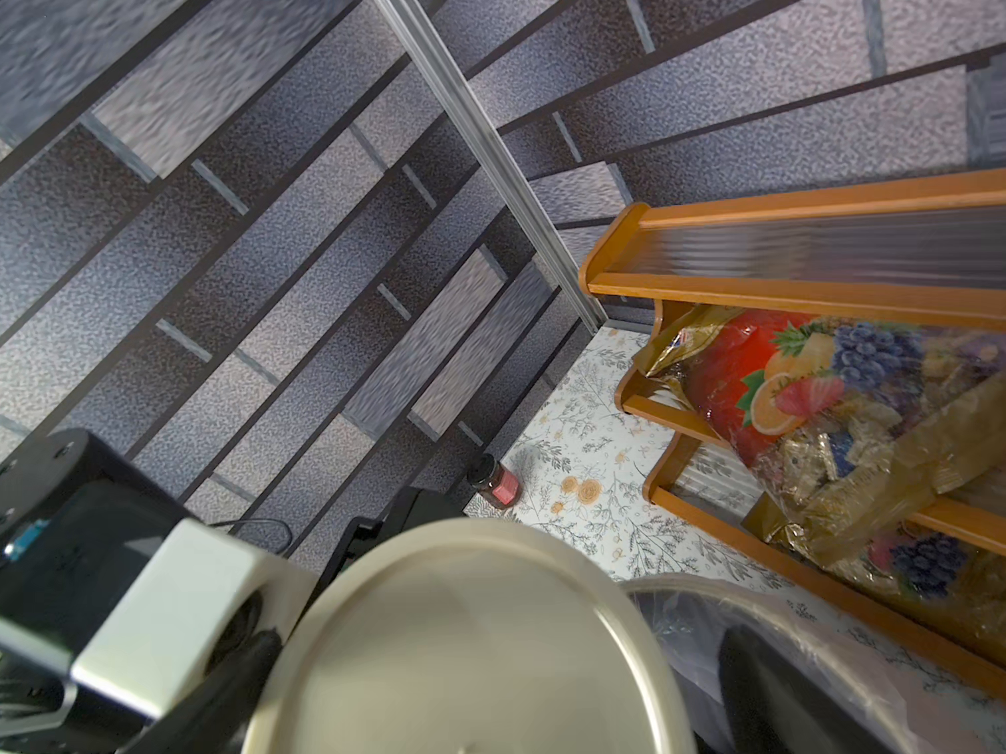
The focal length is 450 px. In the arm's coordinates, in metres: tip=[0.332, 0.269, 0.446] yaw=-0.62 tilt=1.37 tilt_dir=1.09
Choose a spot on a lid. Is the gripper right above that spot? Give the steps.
Lid: pixel (546, 670)
Spot straight below the gripper: (507, 657)
Error right in the image ≈ 0.007 m
Error up in the image ≈ -0.001 m
Image right, in the arm's axes = (cos(yaw), sin(yaw)) = (cos(-0.62), sin(-0.62)) = (0.814, -0.581)
Image up, in the arm's axes = (-sin(yaw), cos(yaw)) = (0.581, 0.814)
Move = error right × image right + error up × image up = 0.007 × (0.814, -0.581) + (-0.001) × (0.581, 0.814) = (0.005, -0.005) m
Goal = tip + move = (0.332, 0.269) + (0.005, -0.005) = (0.337, 0.264) m
Length of the move = √(0.005² + (-0.005)²) = 0.007 m
Lined up (within 0.02 m)? 0.007 < 0.02, so yes
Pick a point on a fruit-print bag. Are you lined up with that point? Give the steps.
Fruit-print bag: pixel (861, 413)
Spot straight below the gripper: (507, 657)
Error right in the image ≈ 0.144 m
Error up in the image ≈ 0.194 m
Image right, in the arm's axes = (cos(yaw), sin(yaw)) = (cos(-0.62), sin(-0.62)) = (0.814, -0.581)
Image up, in the arm's axes = (-sin(yaw), cos(yaw)) = (0.581, 0.814)
Move = error right × image right + error up × image up = 0.144 × (0.814, -0.581) + 0.194 × (0.581, 0.814) = (0.230, 0.074) m
Goal = tip + move = (0.332, 0.269) + (0.230, 0.074) = (0.562, 0.343) m
Length of the move = √(0.230² + 0.074²) = 0.242 m
Lined up (within 0.02 m)? 0.242 ≥ 0.02, so no
